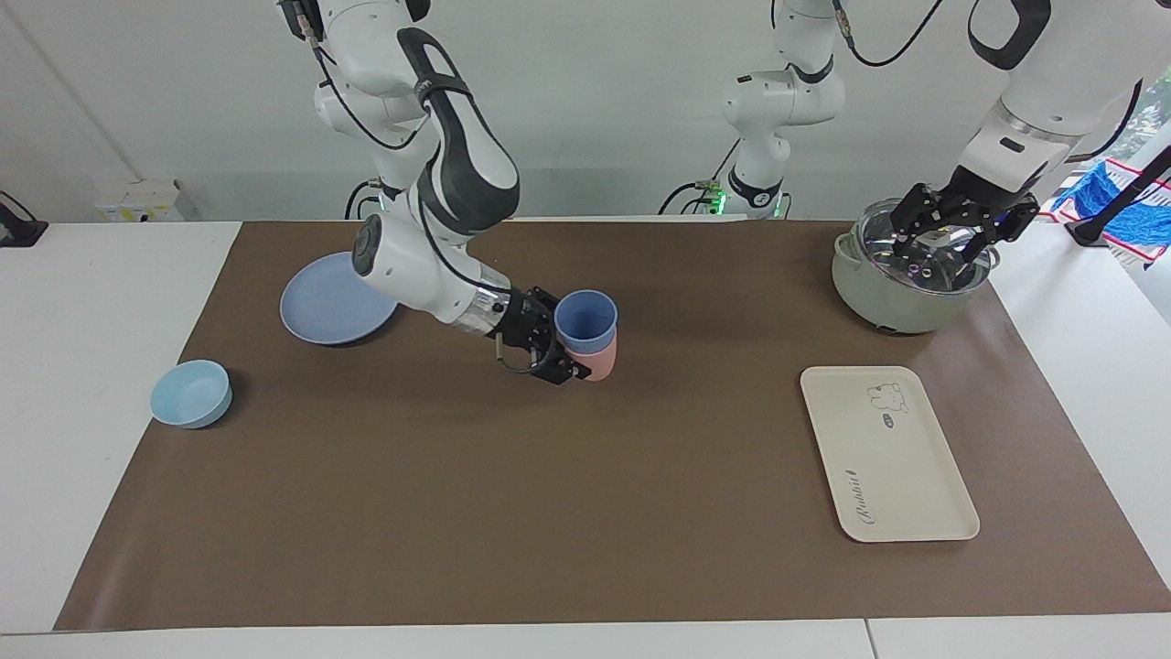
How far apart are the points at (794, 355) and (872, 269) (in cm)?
20.6
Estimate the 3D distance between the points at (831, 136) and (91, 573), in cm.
208.5
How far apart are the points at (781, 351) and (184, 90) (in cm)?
178.0
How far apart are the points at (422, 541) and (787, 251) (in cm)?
90.5
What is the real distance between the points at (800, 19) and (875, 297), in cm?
51.3
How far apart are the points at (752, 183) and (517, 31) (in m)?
0.777
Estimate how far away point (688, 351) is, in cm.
105.2
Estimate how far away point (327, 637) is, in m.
0.769
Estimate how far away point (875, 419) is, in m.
0.970
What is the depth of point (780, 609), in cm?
79.4
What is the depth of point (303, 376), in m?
1.003
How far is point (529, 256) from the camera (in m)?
1.182
